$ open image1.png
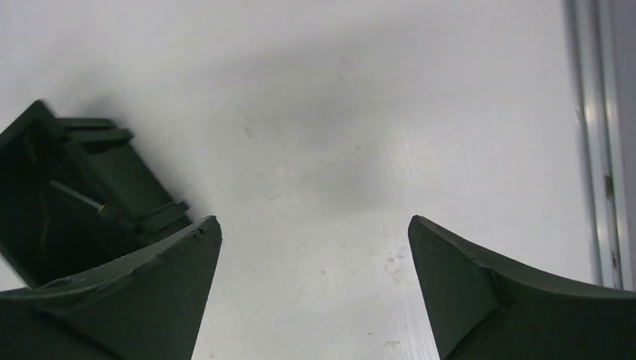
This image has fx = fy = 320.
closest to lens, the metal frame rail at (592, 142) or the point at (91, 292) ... the point at (91, 292)
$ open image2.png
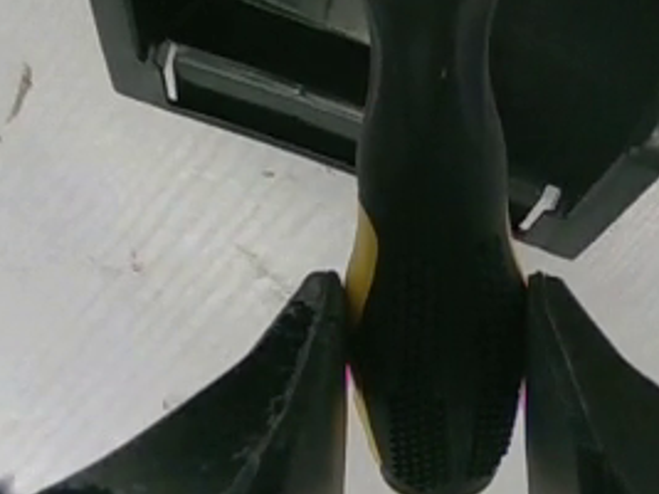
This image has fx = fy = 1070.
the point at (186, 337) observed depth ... 313 mm
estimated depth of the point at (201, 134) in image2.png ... 291 mm
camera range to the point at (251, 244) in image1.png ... 330 mm
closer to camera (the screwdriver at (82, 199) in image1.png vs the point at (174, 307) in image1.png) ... the point at (174, 307) in image1.png
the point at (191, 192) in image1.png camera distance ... 326 mm
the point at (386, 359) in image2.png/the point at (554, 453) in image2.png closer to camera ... the point at (554, 453) in image2.png
